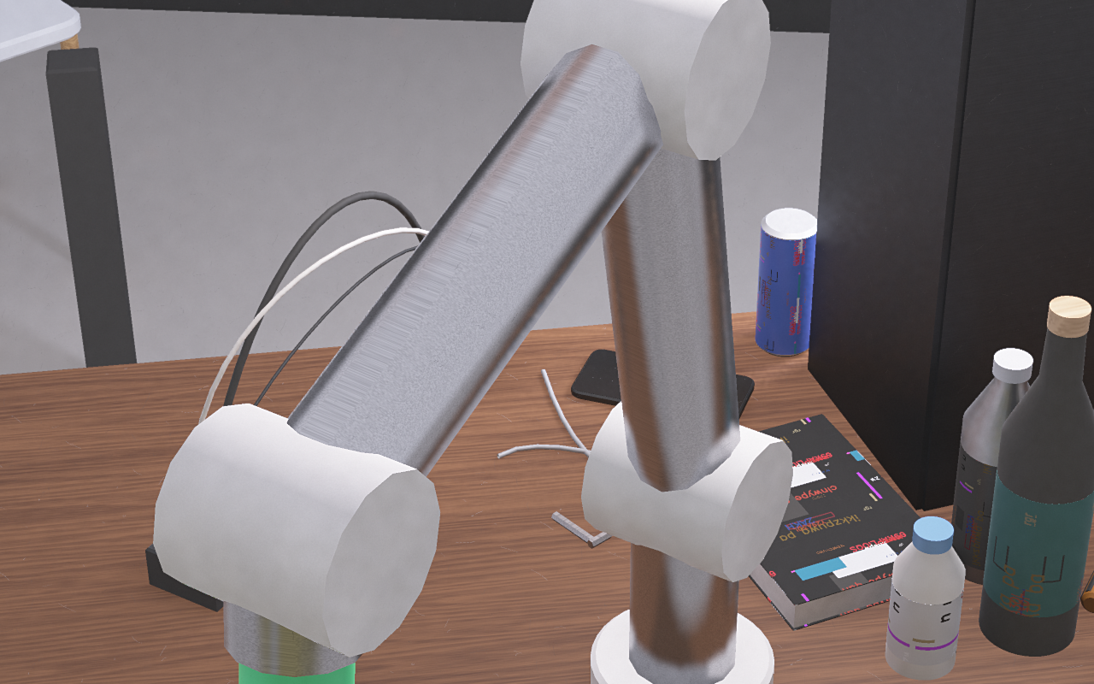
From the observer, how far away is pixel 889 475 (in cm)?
205.5

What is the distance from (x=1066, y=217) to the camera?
1.891 metres

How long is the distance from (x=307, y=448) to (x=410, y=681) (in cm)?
60.0

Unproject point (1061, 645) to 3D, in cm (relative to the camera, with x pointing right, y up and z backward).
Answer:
(40.4, -23.8, -186.0)

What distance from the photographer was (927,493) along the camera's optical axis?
2003mm

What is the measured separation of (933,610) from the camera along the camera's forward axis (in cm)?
179.7

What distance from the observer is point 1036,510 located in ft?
5.844

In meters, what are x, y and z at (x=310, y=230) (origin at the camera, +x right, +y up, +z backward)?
(-0.190, 0.090, -1.910)

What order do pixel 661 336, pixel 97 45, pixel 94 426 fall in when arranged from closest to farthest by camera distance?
pixel 661 336 < pixel 94 426 < pixel 97 45

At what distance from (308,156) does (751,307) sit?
0.901m

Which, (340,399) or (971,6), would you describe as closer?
(340,399)

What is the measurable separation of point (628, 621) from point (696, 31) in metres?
0.603

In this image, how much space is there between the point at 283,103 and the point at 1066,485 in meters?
2.803

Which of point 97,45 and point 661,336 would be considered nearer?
point 661,336

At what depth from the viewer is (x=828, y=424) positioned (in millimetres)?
2073

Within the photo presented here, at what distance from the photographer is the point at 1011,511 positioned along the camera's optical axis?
1796 mm

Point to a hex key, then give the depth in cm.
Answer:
(580, 532), 198.1 cm

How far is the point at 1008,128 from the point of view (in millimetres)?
1824
